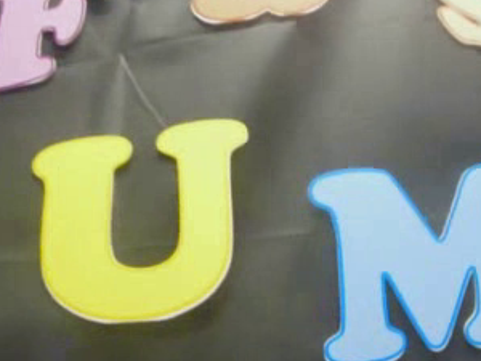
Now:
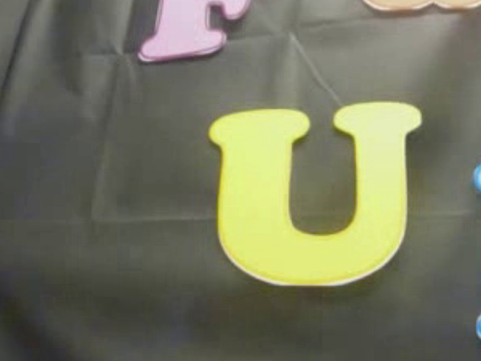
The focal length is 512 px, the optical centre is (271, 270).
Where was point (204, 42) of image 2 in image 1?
[34, 71]
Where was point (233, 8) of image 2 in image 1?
[65, 33]
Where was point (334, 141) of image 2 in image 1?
[157, 166]
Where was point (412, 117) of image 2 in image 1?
[239, 134]
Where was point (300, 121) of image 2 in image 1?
[122, 146]
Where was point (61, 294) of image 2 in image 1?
out of view
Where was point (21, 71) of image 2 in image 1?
out of view
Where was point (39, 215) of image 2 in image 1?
out of view
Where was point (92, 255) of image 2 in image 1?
out of view
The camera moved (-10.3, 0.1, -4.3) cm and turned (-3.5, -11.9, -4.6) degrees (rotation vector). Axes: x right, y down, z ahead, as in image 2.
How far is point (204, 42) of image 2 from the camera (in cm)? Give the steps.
Same point in image 1: (34, 71)
Lens distortion: too large to triangulate
Depth by eye: about 93.7 cm
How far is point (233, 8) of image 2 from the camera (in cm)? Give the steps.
Same point in image 1: (65, 33)
Lens distortion: too large to triangulate
Depth by eye: about 93.8 cm
